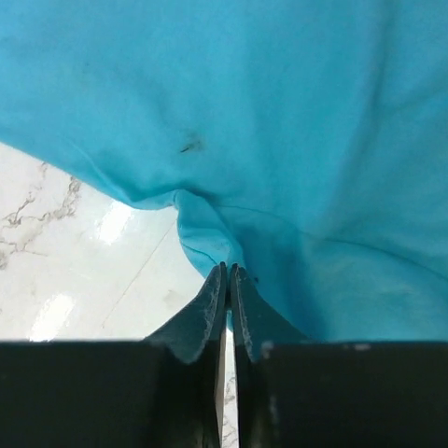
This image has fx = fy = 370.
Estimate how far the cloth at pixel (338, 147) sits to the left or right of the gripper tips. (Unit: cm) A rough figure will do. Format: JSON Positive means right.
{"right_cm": 5}

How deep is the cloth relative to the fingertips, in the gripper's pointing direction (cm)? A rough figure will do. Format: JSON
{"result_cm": 6}

